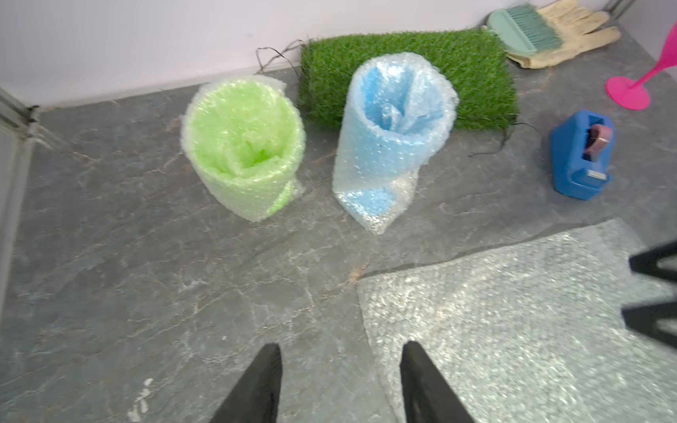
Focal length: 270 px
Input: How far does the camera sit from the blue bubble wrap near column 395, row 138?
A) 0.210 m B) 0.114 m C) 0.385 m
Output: A
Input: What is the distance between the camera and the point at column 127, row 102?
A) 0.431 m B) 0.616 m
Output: A
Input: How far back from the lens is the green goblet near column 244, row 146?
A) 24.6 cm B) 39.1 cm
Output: A
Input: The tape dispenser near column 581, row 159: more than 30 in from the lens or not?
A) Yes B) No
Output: B
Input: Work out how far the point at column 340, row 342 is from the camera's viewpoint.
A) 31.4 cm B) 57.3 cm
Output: A
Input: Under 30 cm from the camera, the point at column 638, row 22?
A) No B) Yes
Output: A
